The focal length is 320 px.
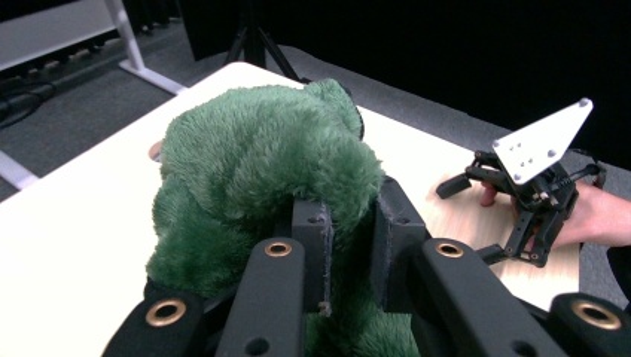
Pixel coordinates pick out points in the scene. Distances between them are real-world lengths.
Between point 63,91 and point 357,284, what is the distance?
2.010 meters

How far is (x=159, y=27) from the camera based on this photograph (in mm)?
2112

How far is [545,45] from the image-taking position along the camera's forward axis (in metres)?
1.071

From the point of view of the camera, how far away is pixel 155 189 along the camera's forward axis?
15.70 inches

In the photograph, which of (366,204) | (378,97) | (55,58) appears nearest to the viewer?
(366,204)

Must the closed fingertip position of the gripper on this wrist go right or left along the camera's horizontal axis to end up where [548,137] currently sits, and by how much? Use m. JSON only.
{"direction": "right", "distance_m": 0.199}

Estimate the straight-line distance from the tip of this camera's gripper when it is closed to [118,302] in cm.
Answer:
29.8

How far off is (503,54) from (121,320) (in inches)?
52.88

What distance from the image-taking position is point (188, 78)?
69.16 inches

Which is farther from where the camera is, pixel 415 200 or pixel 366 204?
pixel 415 200

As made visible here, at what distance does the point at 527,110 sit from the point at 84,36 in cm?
193.6

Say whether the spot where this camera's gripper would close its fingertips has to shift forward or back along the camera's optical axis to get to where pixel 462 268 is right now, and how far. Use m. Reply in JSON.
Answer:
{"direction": "back", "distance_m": 0.049}

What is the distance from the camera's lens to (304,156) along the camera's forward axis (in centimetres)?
9.0

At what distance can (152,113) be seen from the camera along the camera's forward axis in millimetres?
495

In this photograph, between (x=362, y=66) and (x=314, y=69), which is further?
(x=314, y=69)

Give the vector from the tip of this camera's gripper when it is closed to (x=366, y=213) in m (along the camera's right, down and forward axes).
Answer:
(0.005, 0.003, -0.020)

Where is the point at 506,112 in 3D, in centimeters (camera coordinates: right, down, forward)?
(76.1, -26.5, 127.9)

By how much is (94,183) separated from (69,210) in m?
0.043

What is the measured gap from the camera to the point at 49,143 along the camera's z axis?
53.32 inches

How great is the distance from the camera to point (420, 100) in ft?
5.153

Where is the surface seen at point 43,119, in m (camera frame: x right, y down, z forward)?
(-1.228, -0.267, 1.448)

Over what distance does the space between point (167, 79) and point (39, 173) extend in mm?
721

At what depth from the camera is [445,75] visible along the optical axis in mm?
1311

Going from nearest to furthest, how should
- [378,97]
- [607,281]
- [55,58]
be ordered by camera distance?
[607,281], [378,97], [55,58]

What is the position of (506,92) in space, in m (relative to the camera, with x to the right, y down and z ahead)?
(0.734, -0.330, 1.233)

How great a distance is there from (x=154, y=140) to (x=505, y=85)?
1252mm

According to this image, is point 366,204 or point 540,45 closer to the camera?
point 366,204
